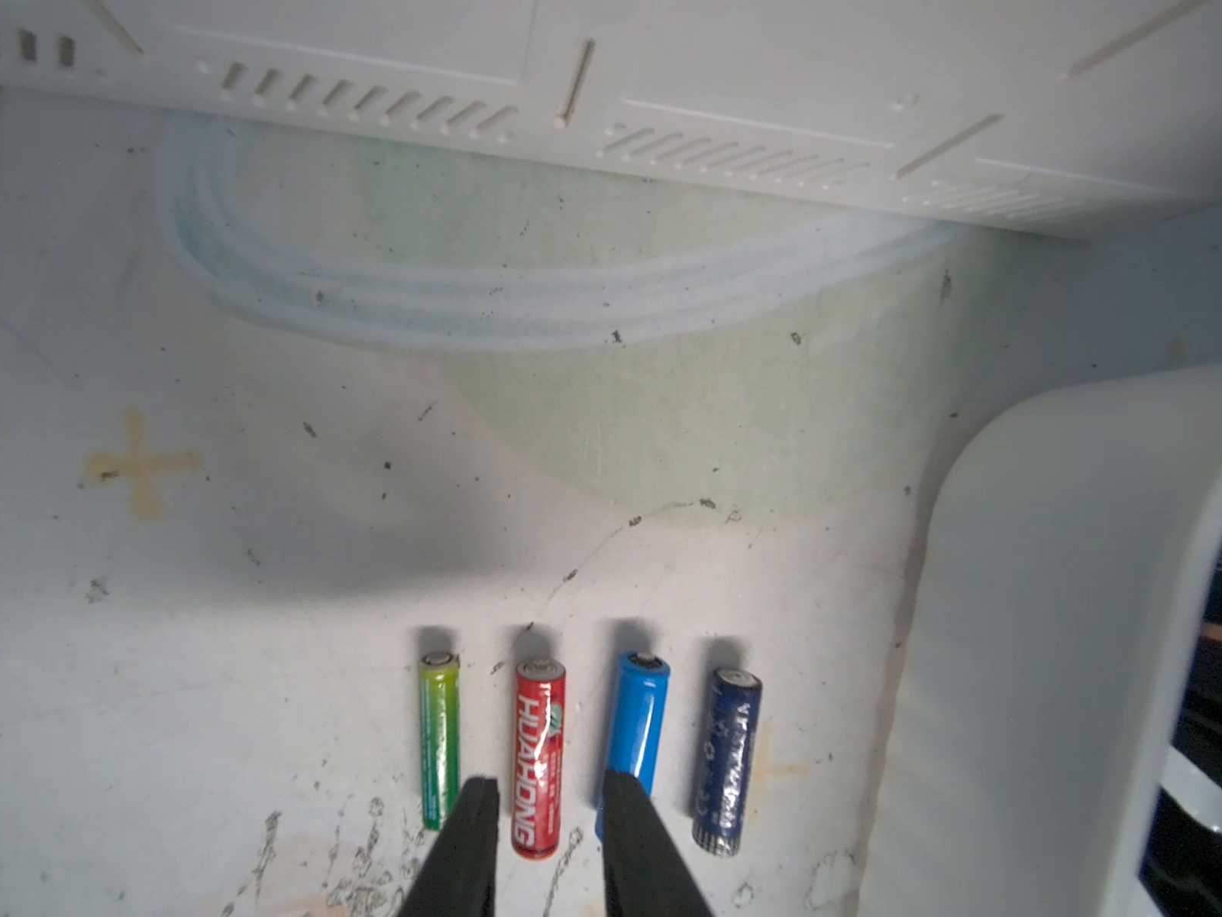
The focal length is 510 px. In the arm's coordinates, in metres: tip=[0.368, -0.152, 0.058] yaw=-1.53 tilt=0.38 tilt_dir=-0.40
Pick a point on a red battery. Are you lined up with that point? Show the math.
Red battery: pixel (538, 673)
Where the gripper would land: (527, 679)
Error right in the image: about 0.003 m
Error up in the image: about 0.001 m
Image right, in the arm's axes = (cos(yaw), sin(yaw)) = (cos(-1.53), sin(-1.53)) = (0.041, -0.999)
Image up, in the arm's axes = (-sin(yaw), cos(yaw)) = (0.999, 0.041)
Move = error right * image right + error up * image up = 0.003 * (0.041, -0.999) + 0.001 * (0.999, 0.041) = (0.001, -0.003) m
Target = tip + move = (0.368, -0.152) + (0.001, -0.003) = (0.369, -0.155) m
Length of the move = sqrt(0.001^2 + (-0.003)^2) = 0.003 m
Lined up (within 0.02 m)? 0.003 < 0.02, so yes
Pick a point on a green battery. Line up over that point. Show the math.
Green battery: pixel (441, 663)
Where the gripper would land: (527, 679)
Error right in the image: about -0.021 m
Error up in the image: about 0.004 m
Image right, in the arm's axes = (cos(yaw), sin(yaw)) = (cos(-1.53), sin(-1.53)) = (0.041, -0.999)
Image up, in the arm's axes = (-sin(yaw), cos(yaw)) = (0.999, 0.041)
Move = error right * image right + error up * image up = -0.021 * (0.041, -0.999) + 0.004 * (0.999, 0.041) = (0.003, 0.021) m
Target = tip + move = (0.368, -0.152) + (0.003, 0.021) = (0.371, -0.131) m
Length of the move = sqrt(0.003^2 + 0.021^2) = 0.021 m
Already lined up (within 0.02 m)? 0.021 >= 0.02, so no
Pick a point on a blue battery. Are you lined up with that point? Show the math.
Blue battery: pixel (721, 797)
Where the gripper would land: (527, 679)
Error right in the image: about 0.055 m
Error up in the image: about -0.036 m
Image right, in the arm's axes = (cos(yaw), sin(yaw)) = (cos(-1.53), sin(-1.53)) = (0.041, -0.999)
Image up, in the arm's axes = (-sin(yaw), cos(yaw)) = (0.999, 0.041)
Move = error right * image right + error up * image up = 0.055 * (0.041, -0.999) + (-0.036) * (0.999, 0.041) = (-0.034, -0.056) m
Target = tip + move = (0.368, -0.152) + (-0.034, -0.056) = (0.334, -0.208) m
Length of the move = sqrt((-0.034)^2 + (-0.056)^2) = 0.066 m
Lined up (within 0.02 m)? 0.066 >= 0.02, so no
